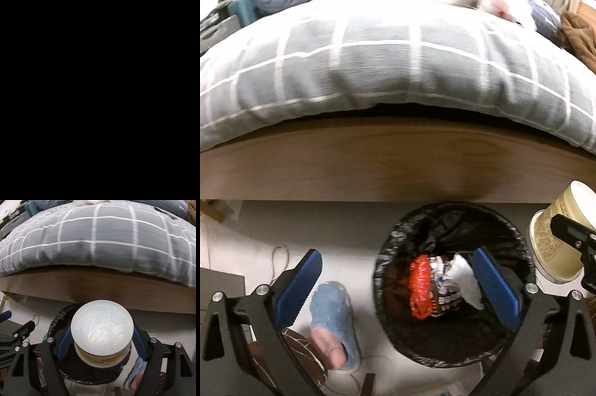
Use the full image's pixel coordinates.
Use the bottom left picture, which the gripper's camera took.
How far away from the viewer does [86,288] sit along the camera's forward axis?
0.22 m

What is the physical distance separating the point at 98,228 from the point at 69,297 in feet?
0.79

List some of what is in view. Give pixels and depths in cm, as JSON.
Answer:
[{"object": "tub", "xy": [102, 328], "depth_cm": 8.6}]

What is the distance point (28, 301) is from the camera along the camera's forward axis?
0.67 m

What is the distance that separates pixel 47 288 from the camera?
0.846 ft

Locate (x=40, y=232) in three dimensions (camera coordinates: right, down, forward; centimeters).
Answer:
(-9.7, -10.7, 10.4)

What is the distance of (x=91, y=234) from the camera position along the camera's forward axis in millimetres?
93

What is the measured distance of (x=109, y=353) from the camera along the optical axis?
0.229 feet

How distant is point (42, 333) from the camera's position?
537 mm

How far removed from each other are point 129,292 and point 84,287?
0.348ft

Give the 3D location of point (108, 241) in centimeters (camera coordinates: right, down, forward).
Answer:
(1.1, -6.5, 9.2)

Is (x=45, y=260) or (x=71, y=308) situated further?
(x=71, y=308)

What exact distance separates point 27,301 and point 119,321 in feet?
2.90

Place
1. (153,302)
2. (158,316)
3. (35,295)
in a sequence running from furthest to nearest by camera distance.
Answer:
(158,316), (35,295), (153,302)

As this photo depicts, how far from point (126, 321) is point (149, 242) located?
0.309 ft

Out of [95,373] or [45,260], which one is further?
[95,373]

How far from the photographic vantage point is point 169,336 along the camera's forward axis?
429 millimetres

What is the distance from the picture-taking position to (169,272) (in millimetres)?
99
